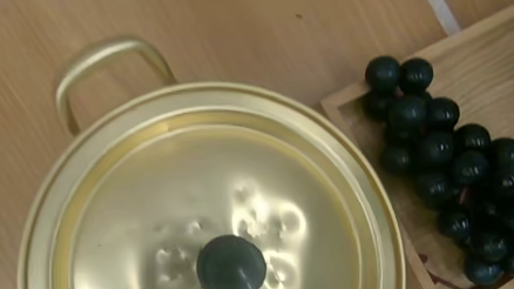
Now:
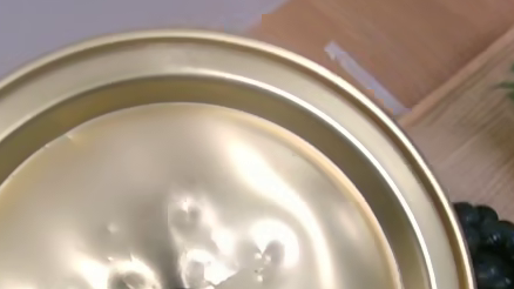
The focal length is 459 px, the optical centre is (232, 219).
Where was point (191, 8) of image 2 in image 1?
out of view
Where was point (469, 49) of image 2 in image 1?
out of view
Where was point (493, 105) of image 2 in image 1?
out of view
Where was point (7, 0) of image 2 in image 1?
out of view
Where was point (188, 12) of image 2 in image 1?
out of view
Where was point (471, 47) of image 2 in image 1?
out of view
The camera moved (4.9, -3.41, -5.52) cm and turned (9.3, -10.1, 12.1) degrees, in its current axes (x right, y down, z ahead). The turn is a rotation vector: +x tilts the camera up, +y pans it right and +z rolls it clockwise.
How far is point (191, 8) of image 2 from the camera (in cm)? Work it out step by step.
Same point in image 1: out of view, so can't triangulate
Depth by eye ~ 33.4 cm
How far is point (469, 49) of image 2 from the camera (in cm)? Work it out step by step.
Same point in image 1: out of view, so can't triangulate
Depth by eye ~ 38.0 cm
